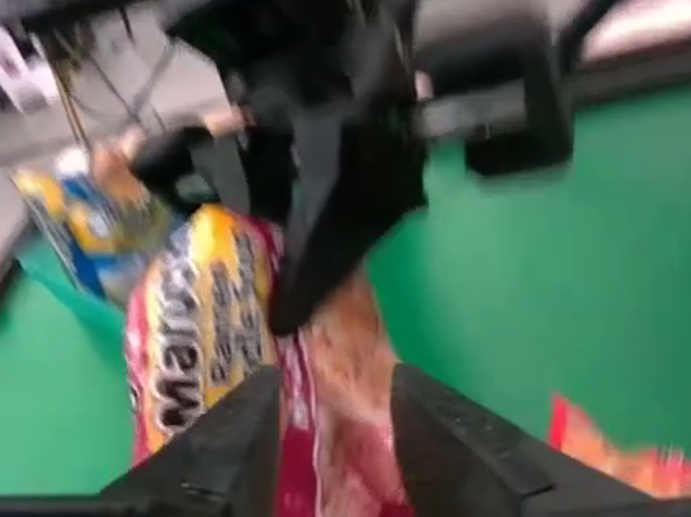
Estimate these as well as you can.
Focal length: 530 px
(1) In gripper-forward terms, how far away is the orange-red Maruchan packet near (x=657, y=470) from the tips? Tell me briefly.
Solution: 3.3 inches more.
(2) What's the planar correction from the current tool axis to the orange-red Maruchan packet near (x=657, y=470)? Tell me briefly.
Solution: Move 5.6 inches to the right and 3.4 inches down.
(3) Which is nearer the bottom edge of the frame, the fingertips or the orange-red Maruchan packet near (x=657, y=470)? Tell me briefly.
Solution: The orange-red Maruchan packet near (x=657, y=470) is closer to the bottom edge than the fingertips.
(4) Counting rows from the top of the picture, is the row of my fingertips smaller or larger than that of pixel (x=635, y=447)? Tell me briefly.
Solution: The row number is smaller for the fingertips.
